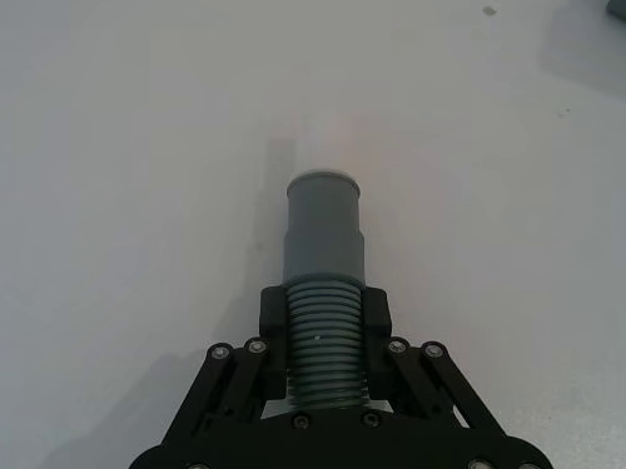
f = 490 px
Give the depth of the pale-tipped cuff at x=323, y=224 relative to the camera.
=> Close to 15.8 cm.
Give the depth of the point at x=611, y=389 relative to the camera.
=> Close to 16.2 cm.
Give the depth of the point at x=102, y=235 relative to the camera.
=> Close to 17.9 cm.
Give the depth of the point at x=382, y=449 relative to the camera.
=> Close to 9.9 cm.
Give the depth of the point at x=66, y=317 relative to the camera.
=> Close to 16.3 cm.
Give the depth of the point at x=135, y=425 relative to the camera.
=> Close to 15.4 cm.
